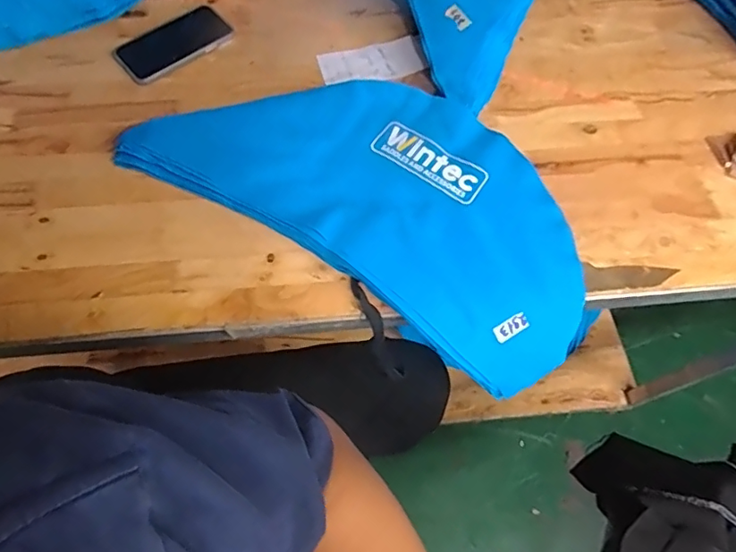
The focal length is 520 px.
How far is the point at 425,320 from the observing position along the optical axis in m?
0.52

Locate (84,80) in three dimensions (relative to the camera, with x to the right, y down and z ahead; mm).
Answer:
(-348, -240, 608)

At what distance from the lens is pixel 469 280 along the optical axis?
0.53 metres

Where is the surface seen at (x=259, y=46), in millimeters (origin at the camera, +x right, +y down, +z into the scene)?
(-144, -302, 674)

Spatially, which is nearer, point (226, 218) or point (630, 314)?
point (226, 218)

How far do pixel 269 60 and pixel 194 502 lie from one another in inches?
22.99

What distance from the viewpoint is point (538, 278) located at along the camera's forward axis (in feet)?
1.74

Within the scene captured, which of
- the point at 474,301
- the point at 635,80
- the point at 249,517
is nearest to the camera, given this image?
the point at 249,517

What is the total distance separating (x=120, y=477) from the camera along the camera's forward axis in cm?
18.3

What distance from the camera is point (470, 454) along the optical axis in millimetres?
1247

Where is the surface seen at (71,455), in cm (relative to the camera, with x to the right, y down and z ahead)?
(-10.1, 6.1, 16.9)

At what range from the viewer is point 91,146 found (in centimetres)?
56.8

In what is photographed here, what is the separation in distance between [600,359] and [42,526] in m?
1.27

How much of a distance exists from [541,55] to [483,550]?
0.98 meters

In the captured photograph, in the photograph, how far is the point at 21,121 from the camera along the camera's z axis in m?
0.57

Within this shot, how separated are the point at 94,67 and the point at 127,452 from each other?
592 mm

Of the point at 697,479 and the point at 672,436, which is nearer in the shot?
the point at 697,479

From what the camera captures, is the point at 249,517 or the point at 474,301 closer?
the point at 249,517

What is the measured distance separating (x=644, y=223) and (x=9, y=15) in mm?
771

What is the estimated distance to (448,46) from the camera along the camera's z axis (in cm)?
61.8

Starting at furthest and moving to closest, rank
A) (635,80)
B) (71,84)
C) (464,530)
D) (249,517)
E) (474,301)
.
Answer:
(464,530), (635,80), (71,84), (474,301), (249,517)

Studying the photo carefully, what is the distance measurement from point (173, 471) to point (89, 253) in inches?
14.85

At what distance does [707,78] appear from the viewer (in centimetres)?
72.5
